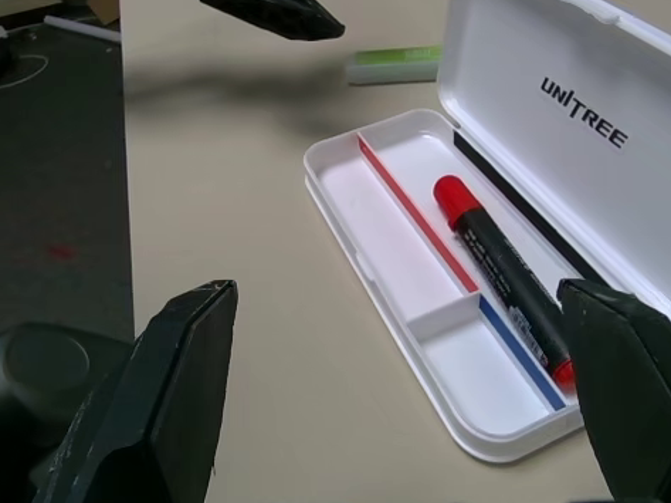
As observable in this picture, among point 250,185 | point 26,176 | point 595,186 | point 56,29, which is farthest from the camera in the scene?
point 56,29

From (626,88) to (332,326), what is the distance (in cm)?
14.9

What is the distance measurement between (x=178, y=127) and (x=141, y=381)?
12.34 inches

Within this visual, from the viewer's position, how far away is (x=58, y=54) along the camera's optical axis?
2.306 meters

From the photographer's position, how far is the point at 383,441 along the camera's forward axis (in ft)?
0.676

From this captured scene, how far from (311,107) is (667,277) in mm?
240

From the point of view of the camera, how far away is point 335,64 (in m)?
0.402

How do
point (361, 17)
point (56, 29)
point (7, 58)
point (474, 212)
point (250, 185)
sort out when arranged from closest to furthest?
point (474, 212) < point (250, 185) < point (361, 17) < point (7, 58) < point (56, 29)

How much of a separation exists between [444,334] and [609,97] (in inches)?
4.43

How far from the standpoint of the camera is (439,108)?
348 millimetres

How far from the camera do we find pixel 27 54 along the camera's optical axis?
7.700 ft

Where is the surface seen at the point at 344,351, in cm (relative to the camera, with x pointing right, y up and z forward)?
(0.4, -4.2, 23.6)

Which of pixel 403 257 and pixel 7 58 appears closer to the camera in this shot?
pixel 403 257

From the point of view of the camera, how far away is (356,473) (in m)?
0.199

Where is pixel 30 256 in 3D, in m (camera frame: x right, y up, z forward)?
(-0.793, -0.014, 1.475)

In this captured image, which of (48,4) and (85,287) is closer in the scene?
(85,287)

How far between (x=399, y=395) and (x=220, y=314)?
0.414 feet

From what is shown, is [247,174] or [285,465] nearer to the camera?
[285,465]

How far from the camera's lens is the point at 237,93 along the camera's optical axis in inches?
15.38

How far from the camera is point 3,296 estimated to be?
54.67 inches

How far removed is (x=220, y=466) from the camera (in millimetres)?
208

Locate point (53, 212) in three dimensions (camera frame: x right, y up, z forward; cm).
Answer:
(-78.9, 10.8, 158.8)

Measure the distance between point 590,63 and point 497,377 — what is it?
0.420ft
